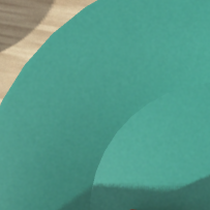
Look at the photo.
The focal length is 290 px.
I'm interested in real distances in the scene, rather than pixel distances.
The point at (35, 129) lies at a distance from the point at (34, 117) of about 0.2 inches.
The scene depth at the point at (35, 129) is 5.1 inches.
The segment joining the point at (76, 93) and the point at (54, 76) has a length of 0.4 inches.
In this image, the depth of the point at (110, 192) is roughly 4.9 inches.
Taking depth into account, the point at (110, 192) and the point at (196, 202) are 1.4 inches apart.
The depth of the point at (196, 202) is 4.3 inches.
